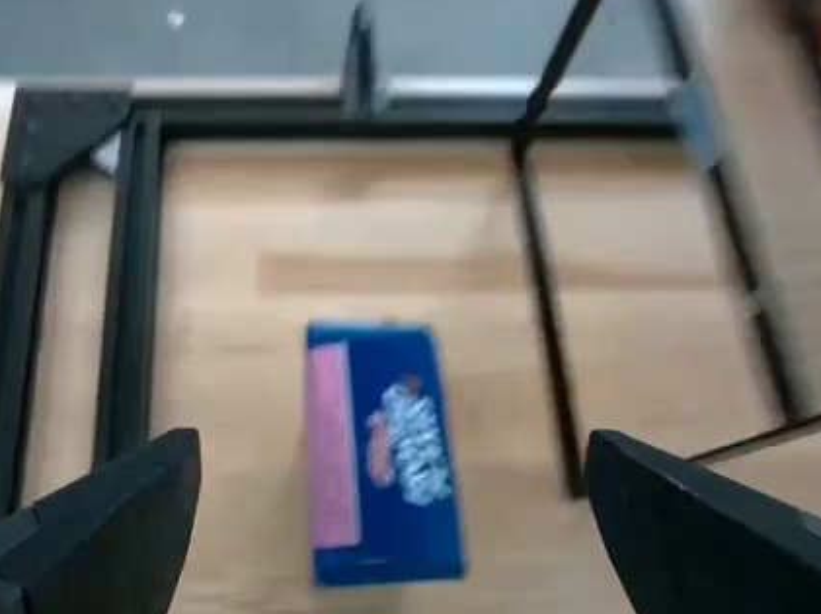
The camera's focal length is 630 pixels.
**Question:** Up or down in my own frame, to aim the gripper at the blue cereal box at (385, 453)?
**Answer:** down

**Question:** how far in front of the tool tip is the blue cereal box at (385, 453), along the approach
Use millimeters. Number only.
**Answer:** 55

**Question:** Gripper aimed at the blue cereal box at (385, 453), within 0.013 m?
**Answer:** No.

